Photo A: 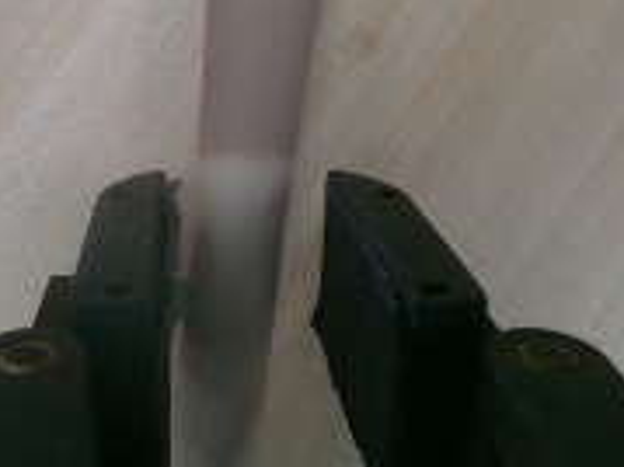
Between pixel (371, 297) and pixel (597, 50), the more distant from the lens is pixel (597, 50).
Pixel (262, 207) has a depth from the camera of 9.7 cm.
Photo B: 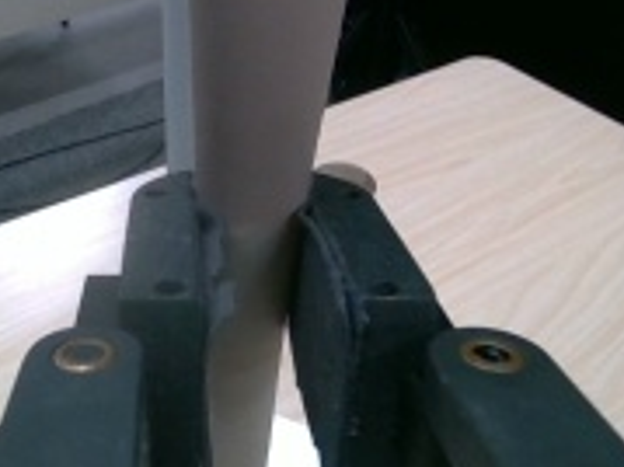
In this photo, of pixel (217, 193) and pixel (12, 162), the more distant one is pixel (12, 162).
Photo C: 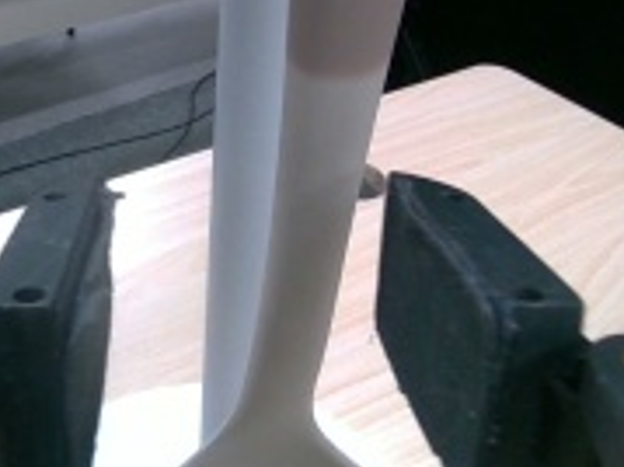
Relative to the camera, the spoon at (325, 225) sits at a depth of 8.9 cm.
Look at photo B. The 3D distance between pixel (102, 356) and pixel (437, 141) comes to 57.2 cm.
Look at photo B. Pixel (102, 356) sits 7.0 cm from the camera.
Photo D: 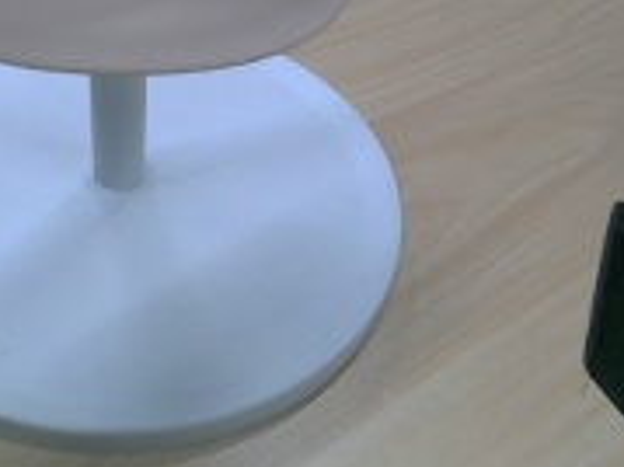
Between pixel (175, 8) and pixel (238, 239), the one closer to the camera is pixel (175, 8).
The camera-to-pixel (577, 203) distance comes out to 32.1 cm.
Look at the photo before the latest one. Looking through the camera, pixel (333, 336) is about 44.8 cm away.
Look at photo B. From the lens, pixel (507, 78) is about 71.2 cm away.
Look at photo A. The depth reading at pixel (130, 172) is 11.5 cm.
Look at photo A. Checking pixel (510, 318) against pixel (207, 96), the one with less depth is pixel (207, 96).
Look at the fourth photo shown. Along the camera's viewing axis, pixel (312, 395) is 23.6 cm out.
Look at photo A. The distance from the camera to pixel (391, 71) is 12.3 cm.
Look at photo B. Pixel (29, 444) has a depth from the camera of 5.8 cm.
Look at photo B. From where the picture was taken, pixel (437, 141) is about 62.4 cm away.
